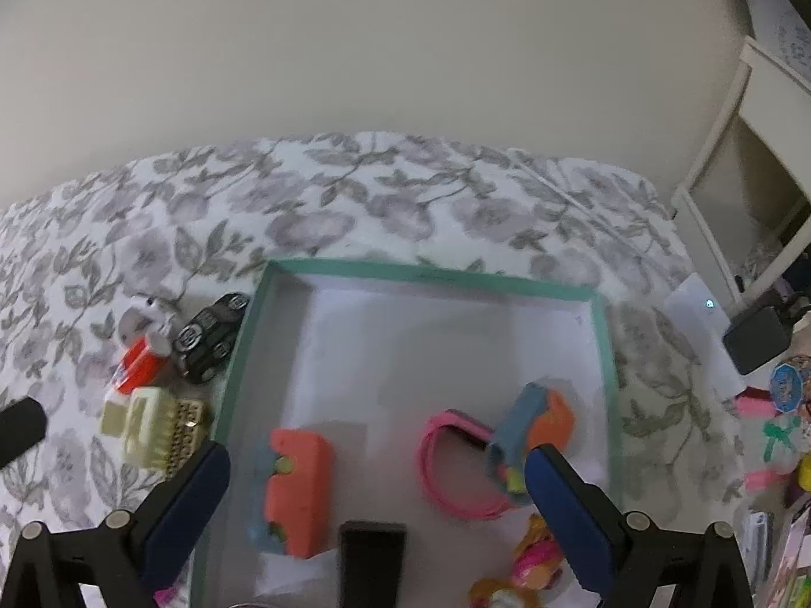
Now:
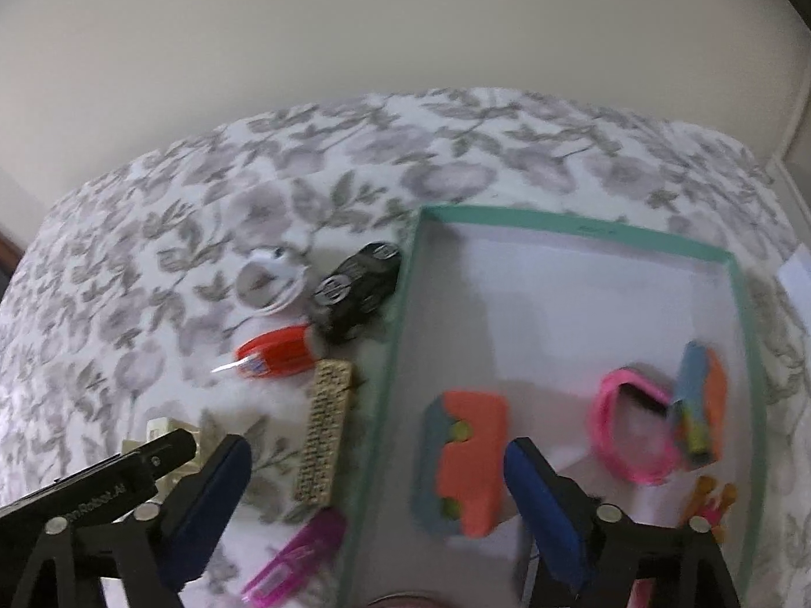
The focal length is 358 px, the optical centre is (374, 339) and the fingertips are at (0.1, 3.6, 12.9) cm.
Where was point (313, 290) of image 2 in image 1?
[175, 336]
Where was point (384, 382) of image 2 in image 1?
[221, 421]
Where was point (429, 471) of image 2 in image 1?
[259, 498]
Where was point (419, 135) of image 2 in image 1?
[295, 183]
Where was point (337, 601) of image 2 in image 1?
[191, 607]
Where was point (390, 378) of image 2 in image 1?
[229, 418]
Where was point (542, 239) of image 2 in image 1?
[386, 287]
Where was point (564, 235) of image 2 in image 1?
[407, 283]
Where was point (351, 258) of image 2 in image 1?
[206, 309]
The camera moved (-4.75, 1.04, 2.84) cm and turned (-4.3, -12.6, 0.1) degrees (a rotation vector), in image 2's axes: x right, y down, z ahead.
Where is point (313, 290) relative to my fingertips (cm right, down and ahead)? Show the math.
In image 1: (175, 336)
Lens distortion: too large to triangulate
Depth ≈ 20.5 cm
Right of the camera = (x − centre x) × depth / focal length = (313 − 374) × 20.5 / 358 = -3.5 cm
Down from the camera = (y − centre y) × depth / focal length = (290 − 339) × 20.5 / 358 = -2.8 cm
Offset = (right, down, depth) − fingertips = (-3.5, -2.8, 20.5) − (0.1, 3.6, 12.9) = (-3.6, -6.4, 7.6) cm
Between the fingers? no
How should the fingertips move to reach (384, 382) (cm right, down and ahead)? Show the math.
In image 1: (221, 421)
Lens distortion: too large to triangulate
Depth ≈ 17.1 cm
Right of the camera = (x − centre x) × depth / focal length = (384 − 374) × 17.1 / 358 = 0.5 cm
Down from the camera = (y − centre y) × depth / focal length = (382 − 339) × 17.1 / 358 = 2.1 cm
Offset = (right, down, depth) − fingertips = (0.5, 2.1, 17.1) − (0.1, 3.6, 12.9) = (0.4, -1.5, 4.2) cm
Between the fingers? no
